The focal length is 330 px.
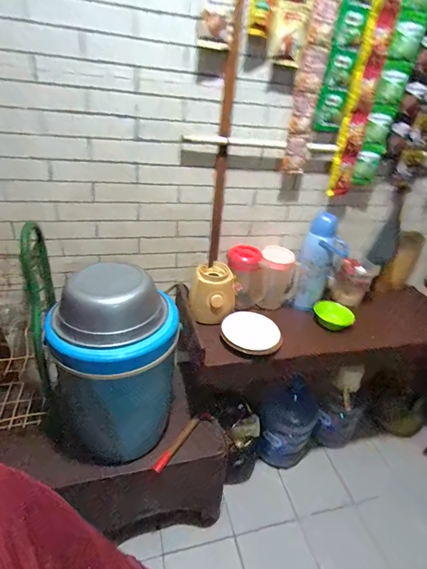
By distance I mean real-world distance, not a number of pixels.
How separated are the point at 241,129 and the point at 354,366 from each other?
44.26 inches

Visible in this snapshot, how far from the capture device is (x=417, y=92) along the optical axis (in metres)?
1.06

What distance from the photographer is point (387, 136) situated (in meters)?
1.12

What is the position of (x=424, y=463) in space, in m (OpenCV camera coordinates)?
(1.083, 0.919, 1.670)

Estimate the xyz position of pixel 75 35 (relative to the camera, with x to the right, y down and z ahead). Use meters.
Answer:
(-0.350, -0.631, 0.847)

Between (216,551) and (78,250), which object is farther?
(216,551)

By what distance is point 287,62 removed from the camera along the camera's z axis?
93.9 cm

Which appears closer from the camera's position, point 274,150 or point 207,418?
point 274,150

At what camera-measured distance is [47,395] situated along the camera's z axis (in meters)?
1.14

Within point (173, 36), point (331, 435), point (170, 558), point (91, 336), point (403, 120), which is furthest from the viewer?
point (331, 435)

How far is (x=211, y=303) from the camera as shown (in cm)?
115.6

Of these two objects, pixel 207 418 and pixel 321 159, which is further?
pixel 207 418

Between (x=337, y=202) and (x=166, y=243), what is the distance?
0.67 meters

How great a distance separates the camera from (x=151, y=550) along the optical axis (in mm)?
1227

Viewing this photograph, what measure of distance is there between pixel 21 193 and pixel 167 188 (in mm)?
450

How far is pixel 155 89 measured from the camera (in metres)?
0.90

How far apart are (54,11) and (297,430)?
170.0cm

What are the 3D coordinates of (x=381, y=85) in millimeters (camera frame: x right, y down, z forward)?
(513, -607, 1022)

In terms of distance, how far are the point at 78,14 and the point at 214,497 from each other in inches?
65.97

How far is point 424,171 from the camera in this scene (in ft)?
4.08

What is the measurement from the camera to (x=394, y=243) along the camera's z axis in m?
1.39

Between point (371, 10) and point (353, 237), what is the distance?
0.72 metres

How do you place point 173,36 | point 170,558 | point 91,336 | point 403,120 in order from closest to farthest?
point 91,336 → point 173,36 → point 403,120 → point 170,558
